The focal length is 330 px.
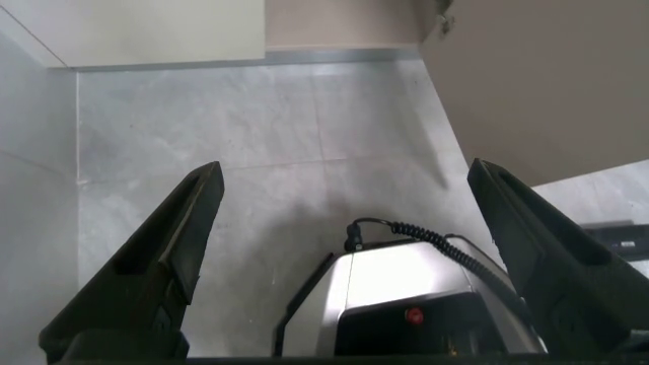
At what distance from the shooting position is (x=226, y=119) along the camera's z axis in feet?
2.650

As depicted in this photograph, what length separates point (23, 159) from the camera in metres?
0.585

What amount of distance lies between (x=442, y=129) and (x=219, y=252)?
0.658 meters

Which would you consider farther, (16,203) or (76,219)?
(76,219)

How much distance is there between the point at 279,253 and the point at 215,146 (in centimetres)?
30.0

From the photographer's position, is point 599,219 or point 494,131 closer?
point 494,131

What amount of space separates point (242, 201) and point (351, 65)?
46.4 centimetres

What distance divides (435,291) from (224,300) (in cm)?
45.2

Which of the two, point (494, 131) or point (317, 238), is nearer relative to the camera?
point (494, 131)

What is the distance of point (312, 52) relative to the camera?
2.522 feet

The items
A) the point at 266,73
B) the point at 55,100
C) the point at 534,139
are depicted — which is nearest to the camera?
the point at 534,139

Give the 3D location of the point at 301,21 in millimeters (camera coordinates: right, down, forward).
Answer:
(-48, -382, 756)

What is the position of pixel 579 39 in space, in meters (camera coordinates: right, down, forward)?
(0.346, -0.200, 0.436)

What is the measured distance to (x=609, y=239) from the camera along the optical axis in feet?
2.834

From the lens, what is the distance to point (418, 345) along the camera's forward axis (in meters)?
0.539

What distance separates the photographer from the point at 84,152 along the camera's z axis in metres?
0.741

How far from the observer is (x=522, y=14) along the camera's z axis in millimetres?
507

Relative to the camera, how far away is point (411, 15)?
2.617ft

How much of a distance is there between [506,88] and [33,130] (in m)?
0.871

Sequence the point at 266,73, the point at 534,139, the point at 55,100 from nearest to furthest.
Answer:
1. the point at 534,139
2. the point at 55,100
3. the point at 266,73

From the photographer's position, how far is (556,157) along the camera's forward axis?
20.48 inches

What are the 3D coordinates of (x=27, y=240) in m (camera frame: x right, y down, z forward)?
(-0.520, 0.094, 0.574)

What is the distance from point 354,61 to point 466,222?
52.1 centimetres
